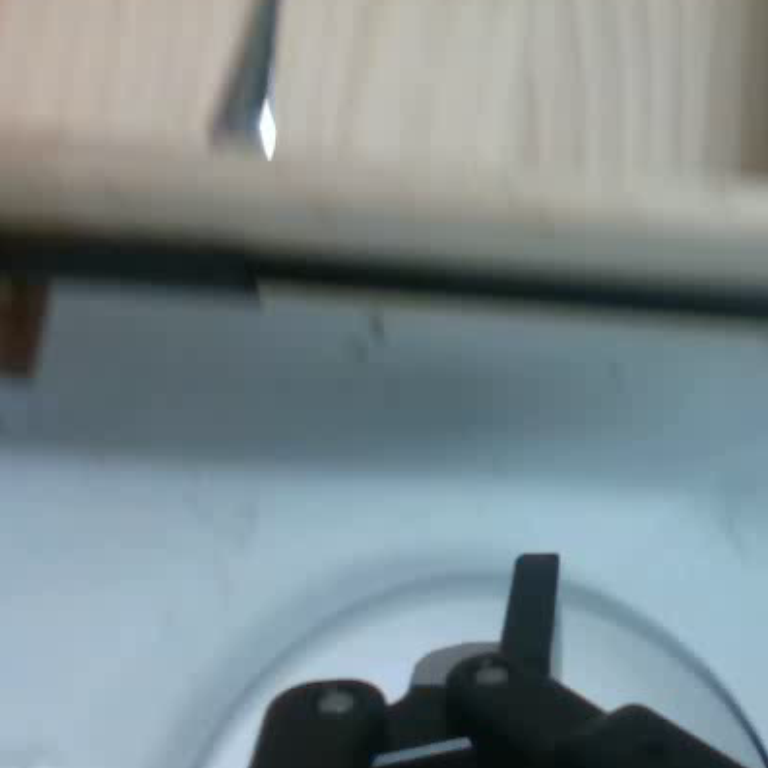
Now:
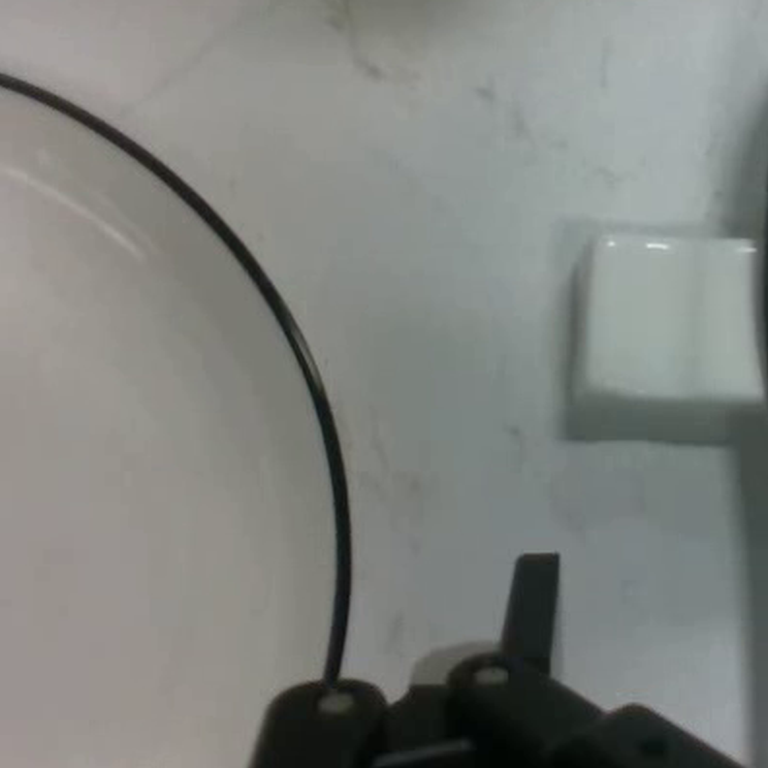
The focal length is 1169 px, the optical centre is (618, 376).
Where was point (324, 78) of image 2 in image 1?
[721, 559]
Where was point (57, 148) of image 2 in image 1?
[584, 615]
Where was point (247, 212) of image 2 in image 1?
[684, 645]
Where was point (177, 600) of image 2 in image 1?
out of view
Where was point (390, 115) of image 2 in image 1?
[761, 581]
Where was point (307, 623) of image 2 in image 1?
out of view
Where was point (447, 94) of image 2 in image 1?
out of view
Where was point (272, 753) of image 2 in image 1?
on the gripper
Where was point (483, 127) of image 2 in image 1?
out of view
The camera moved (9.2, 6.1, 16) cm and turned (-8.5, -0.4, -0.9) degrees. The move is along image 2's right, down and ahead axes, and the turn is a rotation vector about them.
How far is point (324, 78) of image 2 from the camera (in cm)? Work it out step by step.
In image 1: (721, 559)
Lens distortion: small
Corrected for the turn = (721, 559) rotated by (8.5, 0.4, 0.9) degrees = (726, 386)
Parallax in x = 726 - 324 = 402 px
Pixels from centre = 726 - 618 = 108 px
Depth = (focal length * move right - pixels from centre * move ahead) / parallax = (1169 * 9.2 - 108 * 16) / 402 = (10754.8 - 1728) / 402 = 9026.8 / 402 = 22.5 cm
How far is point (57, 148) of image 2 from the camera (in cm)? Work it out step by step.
In image 1: (584, 615)
Lens distortion: small
Corrected for the turn = (584, 615) rotated by (8.5, 0.4, 0.9) degrees = (590, 438)
Parallax in x = 590 - 57 = 533 px
Pixels from centre = 590 - 618 = -28 px
Depth = (focal length * move right - pixels from centre * move ahead) / parallax = (1169 * 9.2 - (-28) * 16) / 533 = (10754.8 - (-448)) / 533 = 11202.8 / 533 = 21.0 cm
